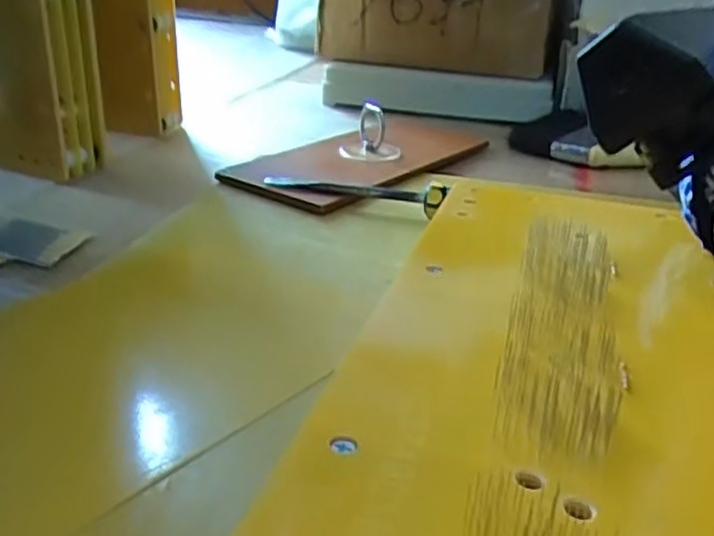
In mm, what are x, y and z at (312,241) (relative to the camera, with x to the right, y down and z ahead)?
(-22, -13, 338)

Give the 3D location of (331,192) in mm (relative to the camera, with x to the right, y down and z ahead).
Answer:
(-14, -40, 374)

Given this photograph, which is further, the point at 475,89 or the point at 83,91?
the point at 475,89

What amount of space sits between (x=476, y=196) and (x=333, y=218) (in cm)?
9.3

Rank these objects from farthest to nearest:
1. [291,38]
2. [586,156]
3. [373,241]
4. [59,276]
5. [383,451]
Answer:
[291,38], [586,156], [373,241], [59,276], [383,451]

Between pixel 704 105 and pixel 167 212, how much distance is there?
0.267m

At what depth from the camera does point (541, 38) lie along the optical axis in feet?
1.983

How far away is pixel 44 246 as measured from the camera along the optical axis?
0.319 meters

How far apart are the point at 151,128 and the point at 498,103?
10.73 inches

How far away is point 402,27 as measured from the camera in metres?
0.573

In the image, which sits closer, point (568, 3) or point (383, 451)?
point (383, 451)

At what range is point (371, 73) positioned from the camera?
1.924 ft

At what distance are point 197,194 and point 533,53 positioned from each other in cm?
37.1

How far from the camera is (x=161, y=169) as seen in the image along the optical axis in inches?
17.33

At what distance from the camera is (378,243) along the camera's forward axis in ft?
1.114

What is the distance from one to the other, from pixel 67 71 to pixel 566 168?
323 millimetres

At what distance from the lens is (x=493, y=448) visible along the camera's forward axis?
0.455ft

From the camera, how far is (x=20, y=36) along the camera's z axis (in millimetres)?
402

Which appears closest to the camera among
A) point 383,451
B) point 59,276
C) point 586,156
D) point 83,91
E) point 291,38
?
point 383,451

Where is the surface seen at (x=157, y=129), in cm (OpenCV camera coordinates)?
(-14.6, -10.1, 50.8)

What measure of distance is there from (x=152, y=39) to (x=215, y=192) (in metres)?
0.155

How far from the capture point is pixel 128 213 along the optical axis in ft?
1.215

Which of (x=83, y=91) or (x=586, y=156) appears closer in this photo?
(x=83, y=91)
